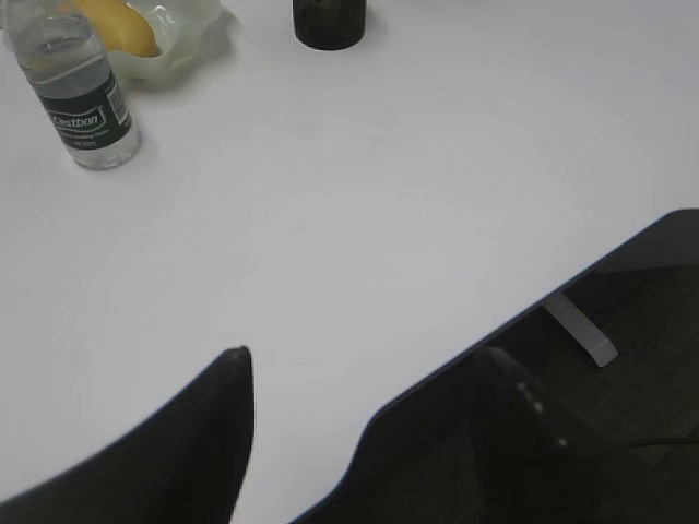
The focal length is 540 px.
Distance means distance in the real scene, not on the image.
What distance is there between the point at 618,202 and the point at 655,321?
3.016ft

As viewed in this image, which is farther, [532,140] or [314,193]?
[532,140]

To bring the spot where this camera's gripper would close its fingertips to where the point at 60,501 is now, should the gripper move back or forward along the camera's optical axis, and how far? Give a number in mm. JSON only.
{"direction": "back", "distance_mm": 56}

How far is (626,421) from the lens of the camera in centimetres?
108.1

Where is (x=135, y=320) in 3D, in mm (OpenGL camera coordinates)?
(-149, -55, -377)

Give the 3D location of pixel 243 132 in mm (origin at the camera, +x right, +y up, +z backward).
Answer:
(-98, 101, -494)

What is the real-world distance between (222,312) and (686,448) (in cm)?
106.7

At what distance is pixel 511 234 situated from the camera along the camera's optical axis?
1.409ft

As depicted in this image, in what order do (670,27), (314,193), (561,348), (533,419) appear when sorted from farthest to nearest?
(561,348) → (670,27) → (314,193) → (533,419)

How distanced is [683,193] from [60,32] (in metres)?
0.502

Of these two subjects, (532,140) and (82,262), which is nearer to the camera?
(82,262)

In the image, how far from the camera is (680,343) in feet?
3.885

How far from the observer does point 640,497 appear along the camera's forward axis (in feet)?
0.217

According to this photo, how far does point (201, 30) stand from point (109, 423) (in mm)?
377

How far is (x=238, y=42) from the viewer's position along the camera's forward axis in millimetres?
580

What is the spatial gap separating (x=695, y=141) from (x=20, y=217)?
586 mm

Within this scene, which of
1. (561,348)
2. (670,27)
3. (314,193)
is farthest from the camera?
(561,348)

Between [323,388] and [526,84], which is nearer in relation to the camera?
[323,388]

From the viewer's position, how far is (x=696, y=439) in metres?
1.018

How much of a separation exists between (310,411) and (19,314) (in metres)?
0.217

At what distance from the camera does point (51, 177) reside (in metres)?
0.457

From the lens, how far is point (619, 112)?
1.700ft

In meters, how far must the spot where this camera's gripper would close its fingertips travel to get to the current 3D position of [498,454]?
0.033

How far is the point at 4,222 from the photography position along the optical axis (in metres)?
0.427

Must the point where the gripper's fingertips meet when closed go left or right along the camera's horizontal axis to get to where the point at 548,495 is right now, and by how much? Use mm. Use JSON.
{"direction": "right", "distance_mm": 26}

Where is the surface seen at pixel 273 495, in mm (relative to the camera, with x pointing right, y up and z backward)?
(-44, -146, -312)

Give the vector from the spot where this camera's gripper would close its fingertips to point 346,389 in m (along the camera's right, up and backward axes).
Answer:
(-0.004, -0.064, -0.230)
